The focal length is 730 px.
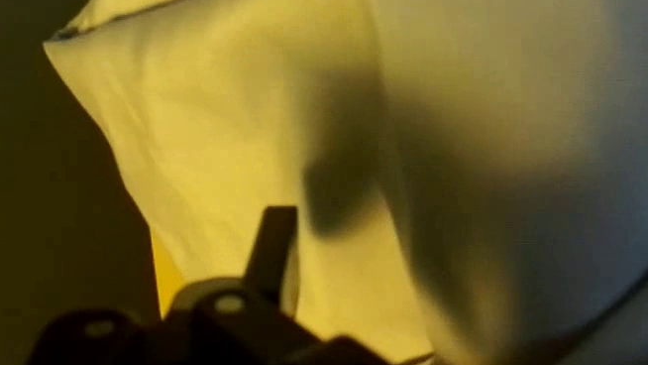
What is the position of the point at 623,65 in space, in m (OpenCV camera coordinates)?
(0.049, -0.019, 0.115)

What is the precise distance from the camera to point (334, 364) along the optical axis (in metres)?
0.095

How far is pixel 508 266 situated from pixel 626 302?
0.065 ft

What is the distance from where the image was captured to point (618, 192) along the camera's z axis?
0.118m

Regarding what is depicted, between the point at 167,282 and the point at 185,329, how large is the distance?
262 mm

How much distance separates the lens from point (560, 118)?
118mm

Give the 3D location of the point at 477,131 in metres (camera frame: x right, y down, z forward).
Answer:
(0.026, -0.009, 0.123)

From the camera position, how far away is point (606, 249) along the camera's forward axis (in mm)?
120

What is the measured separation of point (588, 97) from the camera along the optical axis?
0.116 m

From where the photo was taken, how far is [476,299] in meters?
0.130

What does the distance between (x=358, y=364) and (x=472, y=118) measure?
0.162 feet

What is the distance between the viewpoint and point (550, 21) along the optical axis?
0.379 feet

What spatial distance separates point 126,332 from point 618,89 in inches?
3.38

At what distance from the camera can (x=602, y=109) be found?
11.6cm

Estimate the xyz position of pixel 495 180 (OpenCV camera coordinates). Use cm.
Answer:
(2.9, 0.0, 12.3)

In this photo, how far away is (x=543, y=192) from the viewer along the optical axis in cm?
12.0
